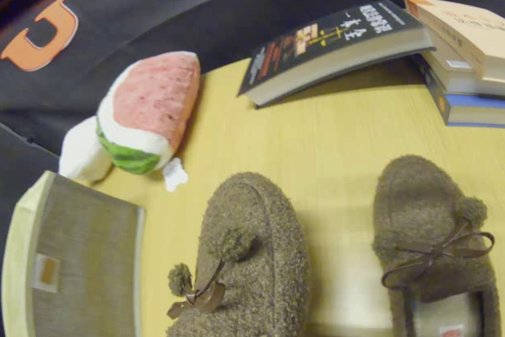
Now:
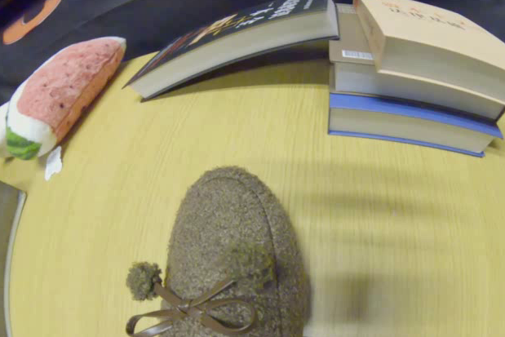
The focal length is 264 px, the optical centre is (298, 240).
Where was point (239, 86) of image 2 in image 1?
[352, 89]
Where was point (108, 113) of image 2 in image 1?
[213, 123]
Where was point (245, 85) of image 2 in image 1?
[355, 89]
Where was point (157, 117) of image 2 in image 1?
[282, 122]
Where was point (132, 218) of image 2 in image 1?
[306, 210]
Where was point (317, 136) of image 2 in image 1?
[439, 128]
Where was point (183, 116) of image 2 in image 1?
[313, 119]
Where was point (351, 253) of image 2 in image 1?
[496, 214]
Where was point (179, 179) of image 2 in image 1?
[343, 172]
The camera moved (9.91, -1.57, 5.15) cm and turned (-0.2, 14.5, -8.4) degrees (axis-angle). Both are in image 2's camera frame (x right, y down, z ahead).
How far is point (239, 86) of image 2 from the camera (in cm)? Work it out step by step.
Same point in image 1: (352, 89)
Lens distortion: too large to triangulate
Depth: about 26.0 cm
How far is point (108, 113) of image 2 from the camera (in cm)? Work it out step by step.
Same point in image 1: (213, 123)
Lens distortion: too large to triangulate
Depth: about 27.1 cm
